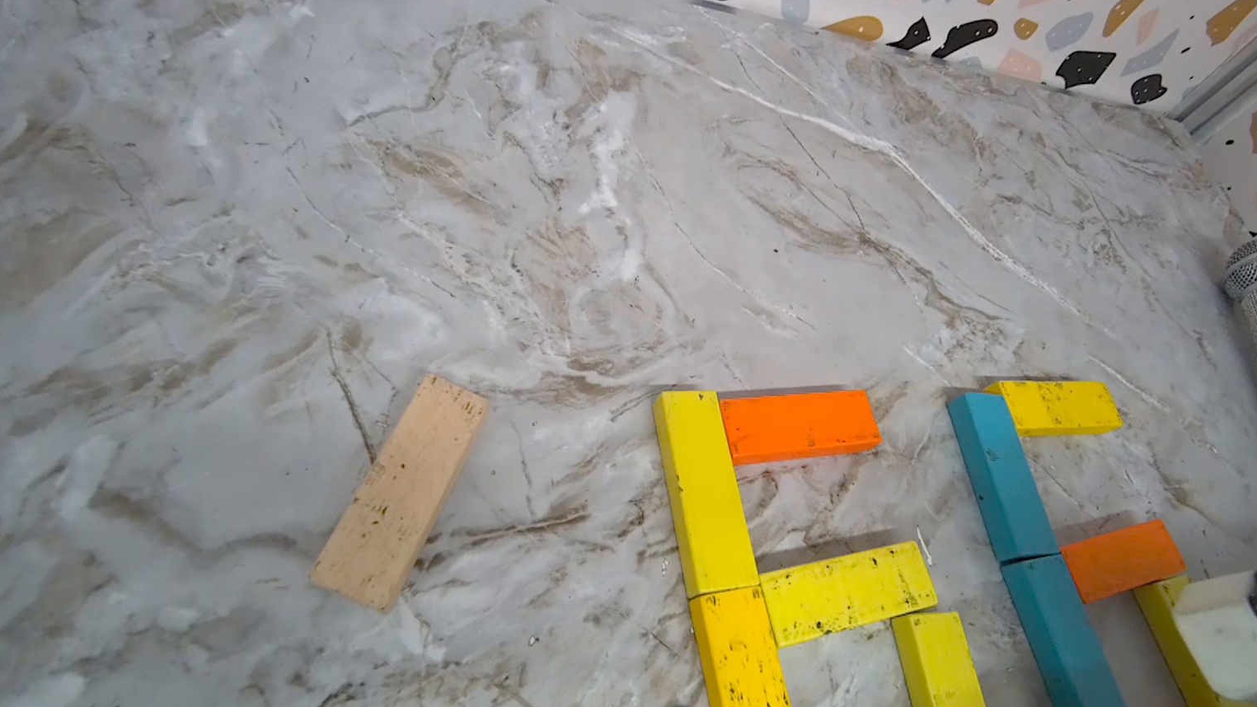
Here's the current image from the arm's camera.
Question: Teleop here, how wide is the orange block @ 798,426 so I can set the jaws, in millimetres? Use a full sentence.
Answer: Side to side, the width of the orange block @ 798,426 is about 32 mm.

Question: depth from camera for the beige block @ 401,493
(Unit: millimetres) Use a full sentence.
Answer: In this image, the depth of the beige block @ 401,493 is roughly 215 mm.

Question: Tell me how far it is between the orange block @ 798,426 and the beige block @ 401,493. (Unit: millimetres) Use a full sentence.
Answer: The Euclidean distance from the orange block @ 798,426 to the beige block @ 401,493 measures 187 mm.

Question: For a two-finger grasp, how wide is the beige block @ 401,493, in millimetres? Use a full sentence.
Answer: To grasp the beige block @ 401,493, the gripper must open about 30 mm.

